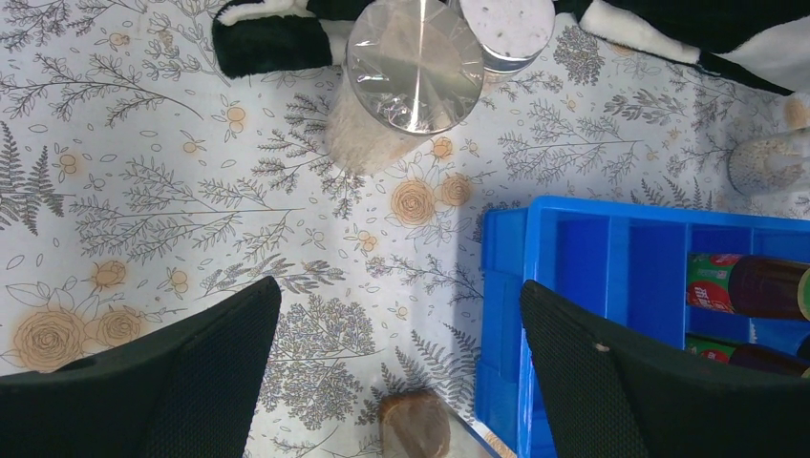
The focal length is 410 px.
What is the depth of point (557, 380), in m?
0.114
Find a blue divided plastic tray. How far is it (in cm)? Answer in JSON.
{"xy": [569, 243], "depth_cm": 37.5}
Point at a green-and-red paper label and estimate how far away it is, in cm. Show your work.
Position in the image: (710, 267)
Edges: (707, 308), (715, 254)
Size in the image = sqrt((715 - 707)**2 + (308 - 254)**2) = 55 px
Actual size ~ 4.8 cm
Distance from the camera = focal length * actual size / size in the image = 410 * 4.8 / 55 = 35.8 cm
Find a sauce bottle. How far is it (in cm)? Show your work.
Position in the image: (755, 286)
Edges: (747, 314), (750, 255)
Size in the image = sqrt((750 - 747)**2 + (314 - 255)**2) = 59 px
Actual size ~ 4.8 cm
Distance from the camera = focal length * actual size / size in the image = 410 * 4.8 / 59 = 33.4 cm
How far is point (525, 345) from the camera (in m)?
0.288
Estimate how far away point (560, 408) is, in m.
0.112
